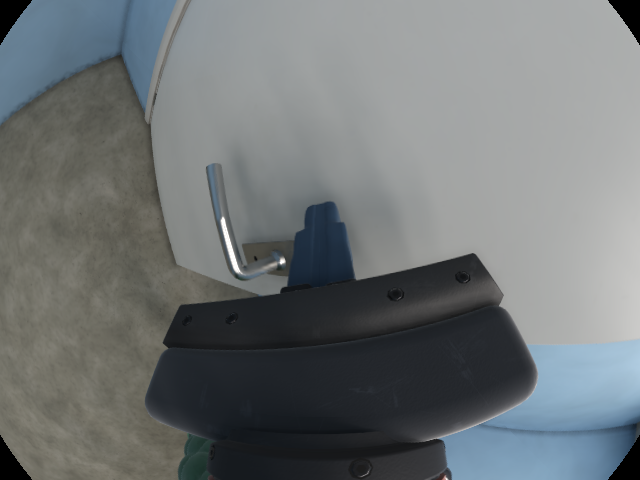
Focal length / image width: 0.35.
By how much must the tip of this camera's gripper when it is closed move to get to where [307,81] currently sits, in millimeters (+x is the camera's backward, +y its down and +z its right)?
(-6, -118, -13)

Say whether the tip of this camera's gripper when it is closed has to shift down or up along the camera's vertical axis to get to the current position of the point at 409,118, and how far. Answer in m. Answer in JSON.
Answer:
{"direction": "up", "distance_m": 0.058}

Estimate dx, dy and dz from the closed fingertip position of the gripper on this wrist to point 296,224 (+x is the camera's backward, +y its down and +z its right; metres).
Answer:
(-0.068, 0.001, -0.026)

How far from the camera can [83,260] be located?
63.8 centimetres

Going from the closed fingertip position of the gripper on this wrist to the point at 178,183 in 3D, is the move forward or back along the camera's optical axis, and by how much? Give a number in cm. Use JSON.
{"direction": "forward", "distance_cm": 38.8}

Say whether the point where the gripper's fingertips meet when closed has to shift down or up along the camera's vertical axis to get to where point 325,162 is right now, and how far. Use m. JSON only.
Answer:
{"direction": "up", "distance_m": 0.046}

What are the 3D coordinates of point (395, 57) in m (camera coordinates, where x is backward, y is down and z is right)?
(-0.106, -0.117, 0.048)

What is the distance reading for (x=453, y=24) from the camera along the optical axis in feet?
0.235

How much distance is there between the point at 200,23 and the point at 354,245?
0.543 m

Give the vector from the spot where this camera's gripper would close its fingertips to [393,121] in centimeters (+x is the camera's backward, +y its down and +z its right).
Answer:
(2.7, -5.9, 4.4)

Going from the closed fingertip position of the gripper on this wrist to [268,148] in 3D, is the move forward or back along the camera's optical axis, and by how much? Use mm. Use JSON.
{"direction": "forward", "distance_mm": 65}

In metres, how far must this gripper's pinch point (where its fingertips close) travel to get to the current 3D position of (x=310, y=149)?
0.067

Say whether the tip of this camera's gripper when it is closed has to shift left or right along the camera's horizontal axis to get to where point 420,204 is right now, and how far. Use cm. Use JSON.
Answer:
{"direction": "right", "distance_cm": 6.0}

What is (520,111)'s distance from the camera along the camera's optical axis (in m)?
0.070

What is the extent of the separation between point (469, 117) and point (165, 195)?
99.0 cm

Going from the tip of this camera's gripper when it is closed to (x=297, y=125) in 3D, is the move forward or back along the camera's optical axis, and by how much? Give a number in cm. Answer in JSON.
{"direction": "forward", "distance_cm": 2.9}

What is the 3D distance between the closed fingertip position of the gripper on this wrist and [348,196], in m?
0.030

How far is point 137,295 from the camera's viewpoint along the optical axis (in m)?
0.833

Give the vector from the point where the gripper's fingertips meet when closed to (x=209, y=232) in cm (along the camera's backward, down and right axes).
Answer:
(-27.1, 0.1, -22.8)

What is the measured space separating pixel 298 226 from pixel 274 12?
9.56 inches
